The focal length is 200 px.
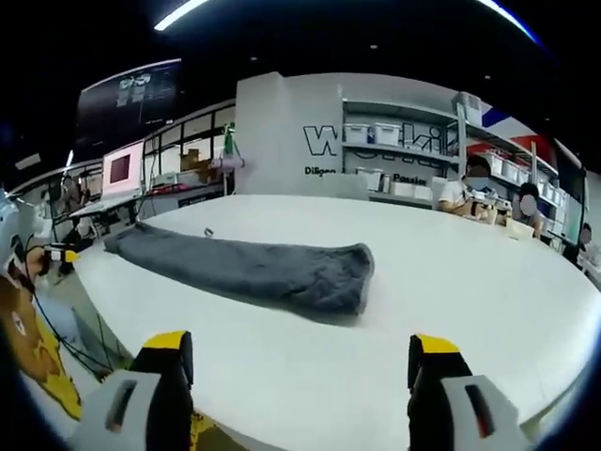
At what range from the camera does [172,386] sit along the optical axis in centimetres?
5.1

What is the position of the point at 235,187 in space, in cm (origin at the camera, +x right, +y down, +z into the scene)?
(-107.8, -89.8, 298.7)

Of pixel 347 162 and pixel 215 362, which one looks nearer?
pixel 215 362

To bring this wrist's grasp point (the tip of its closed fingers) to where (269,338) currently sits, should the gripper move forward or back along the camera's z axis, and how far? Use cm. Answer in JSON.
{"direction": "forward", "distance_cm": 6.2}

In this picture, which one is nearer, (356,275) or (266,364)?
(266,364)

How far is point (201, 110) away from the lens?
10.476ft

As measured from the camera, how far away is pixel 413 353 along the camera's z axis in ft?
0.269

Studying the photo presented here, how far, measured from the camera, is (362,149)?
2.434 m

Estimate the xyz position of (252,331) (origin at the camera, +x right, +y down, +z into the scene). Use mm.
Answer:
(-55, 98, 199)

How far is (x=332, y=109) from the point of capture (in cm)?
234.8

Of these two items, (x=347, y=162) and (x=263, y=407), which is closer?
(x=263, y=407)

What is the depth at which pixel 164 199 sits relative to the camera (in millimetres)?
2078

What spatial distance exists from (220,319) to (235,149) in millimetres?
2767

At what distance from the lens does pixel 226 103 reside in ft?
9.963

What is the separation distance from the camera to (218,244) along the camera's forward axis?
0.402 metres

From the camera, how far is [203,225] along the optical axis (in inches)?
23.52

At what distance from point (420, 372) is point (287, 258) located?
29.1cm

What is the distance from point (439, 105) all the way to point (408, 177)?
1.341 metres

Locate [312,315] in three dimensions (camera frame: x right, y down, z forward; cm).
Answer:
(1.2, 8.6, 22.5)

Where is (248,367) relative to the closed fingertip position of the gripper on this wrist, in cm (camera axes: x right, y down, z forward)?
(-6.1, 6.0, 2.4)

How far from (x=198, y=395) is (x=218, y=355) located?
0.051 metres

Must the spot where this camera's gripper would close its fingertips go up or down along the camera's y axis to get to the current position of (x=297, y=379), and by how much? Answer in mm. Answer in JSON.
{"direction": "down", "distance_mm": 64}

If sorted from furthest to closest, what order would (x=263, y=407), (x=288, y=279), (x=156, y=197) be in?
(x=156, y=197) > (x=288, y=279) > (x=263, y=407)

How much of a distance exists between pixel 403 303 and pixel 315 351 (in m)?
0.144

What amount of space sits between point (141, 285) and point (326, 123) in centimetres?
289.8

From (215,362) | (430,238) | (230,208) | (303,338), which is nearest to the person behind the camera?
(215,362)

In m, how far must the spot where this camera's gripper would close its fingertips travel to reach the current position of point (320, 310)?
0.096
